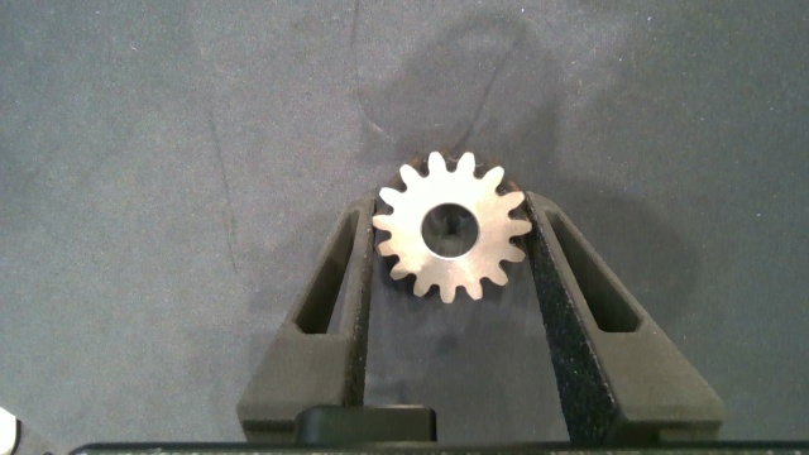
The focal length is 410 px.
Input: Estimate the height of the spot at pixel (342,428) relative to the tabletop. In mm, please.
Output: Its height is 83 mm.
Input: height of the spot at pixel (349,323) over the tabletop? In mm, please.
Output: It's 62 mm up.
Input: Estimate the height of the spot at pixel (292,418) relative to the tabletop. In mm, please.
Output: Its height is 81 mm.
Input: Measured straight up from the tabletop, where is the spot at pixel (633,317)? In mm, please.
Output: Its height is 53 mm.
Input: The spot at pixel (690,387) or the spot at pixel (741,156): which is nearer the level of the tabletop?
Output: The spot at pixel (741,156) is lower.
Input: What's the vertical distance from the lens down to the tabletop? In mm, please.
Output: The camera is at 128 mm.
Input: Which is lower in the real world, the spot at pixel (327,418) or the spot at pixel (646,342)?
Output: It's the spot at pixel (646,342).
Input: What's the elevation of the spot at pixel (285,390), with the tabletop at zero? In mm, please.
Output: Its height is 76 mm.
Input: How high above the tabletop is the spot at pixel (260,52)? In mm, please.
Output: It's 0 mm up.
